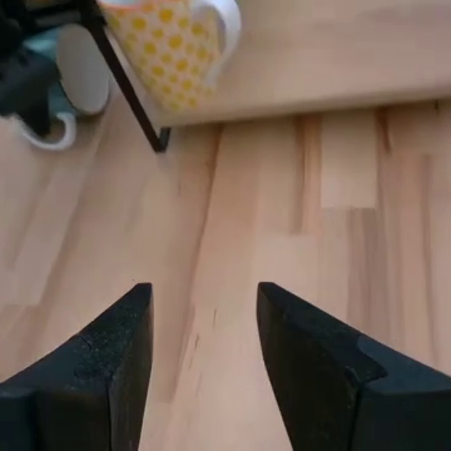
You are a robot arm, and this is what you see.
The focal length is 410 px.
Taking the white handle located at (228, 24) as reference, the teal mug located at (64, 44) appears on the left side in the photo.
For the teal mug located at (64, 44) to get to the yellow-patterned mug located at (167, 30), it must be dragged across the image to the right.
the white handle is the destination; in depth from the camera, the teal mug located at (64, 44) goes closer
